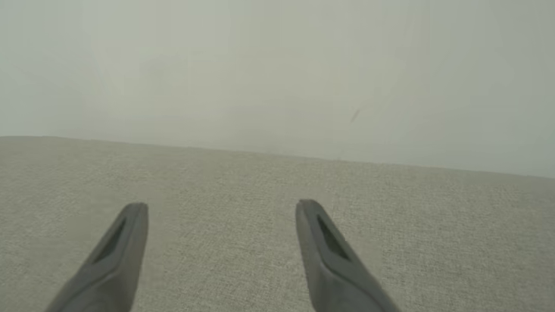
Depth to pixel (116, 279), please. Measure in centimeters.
7.6 cm
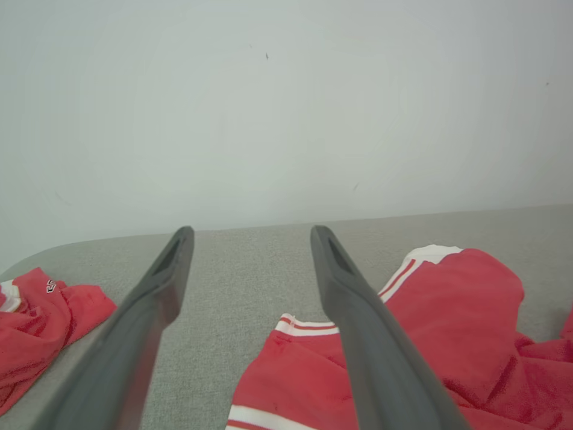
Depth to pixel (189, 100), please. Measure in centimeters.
49.3 cm
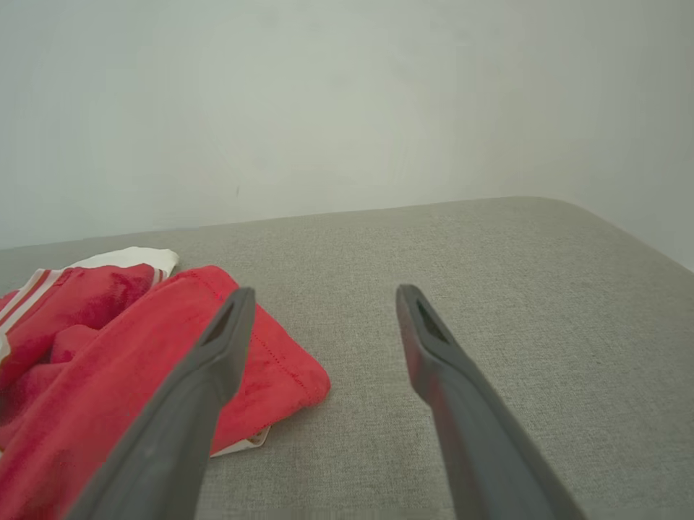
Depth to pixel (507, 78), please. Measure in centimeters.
56.1 cm
